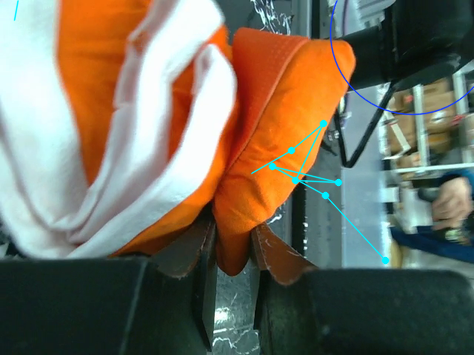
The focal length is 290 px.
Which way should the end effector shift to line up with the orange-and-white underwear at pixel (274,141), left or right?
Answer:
right
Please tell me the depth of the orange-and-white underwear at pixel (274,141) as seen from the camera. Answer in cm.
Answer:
10.3 centimetres or so.
